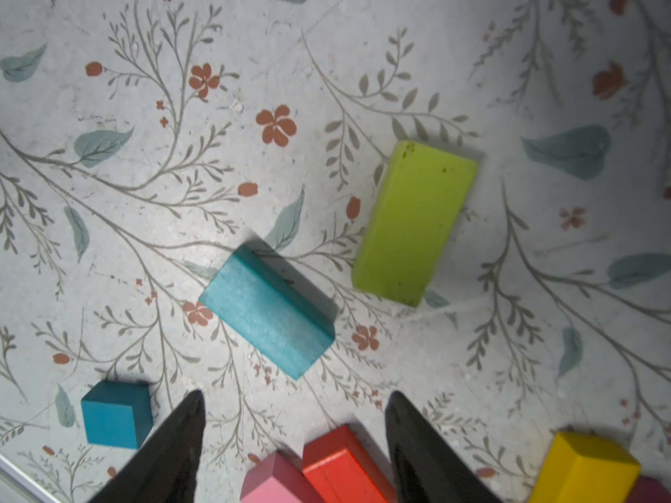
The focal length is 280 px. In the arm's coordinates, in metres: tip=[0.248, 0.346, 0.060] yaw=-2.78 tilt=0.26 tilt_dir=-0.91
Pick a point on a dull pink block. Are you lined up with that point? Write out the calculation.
Dull pink block: pixel (274, 483)
Spot straight below the gripper: (305, 345)
Error right in the image ≈ -0.016 m
Error up in the image ≈ -0.079 m
Image right, in the arm's axes = (cos(yaw), sin(yaw)) = (cos(-2.78), sin(-2.78)) = (-0.935, -0.354)
Image up, in the arm's axes = (-sin(yaw), cos(yaw)) = (0.354, -0.935)
Move = error right · image right + error up · image up = -0.016 · (-0.935, -0.354) + (-0.079) · (0.354, -0.935) = (-0.013, 0.080) m
Target = tip + move = (0.248, 0.346) + (-0.013, 0.080) = (0.235, 0.426) m
Distance to move = √((-0.013)² + 0.080²) = 0.081 m
Lined up (within 0.02 m)? 0.081 ≥ 0.02, so no
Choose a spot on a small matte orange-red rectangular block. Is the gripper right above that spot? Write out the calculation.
Small matte orange-red rectangular block: pixel (339, 467)
Spot straight below the gripper: (305, 345)
Error right in the image ≈ 0.018 m
Error up in the image ≈ -0.066 m
Image right, in the arm's axes = (cos(yaw), sin(yaw)) = (cos(-2.78), sin(-2.78)) = (-0.935, -0.354)
Image up, in the arm's axes = (-sin(yaw), cos(yaw)) = (0.354, -0.935)
Move = error right · image right + error up · image up = 0.018 · (-0.935, -0.354) + (-0.066) · (0.354, -0.935) = (-0.040, 0.055) m
Target = tip + move = (0.248, 0.346) + (-0.040, 0.055) = (0.208, 0.401) m
Distance to move = √((-0.040)² + 0.055²) = 0.068 m
Lined up (within 0.02 m)? 0.068 ≥ 0.02, so no
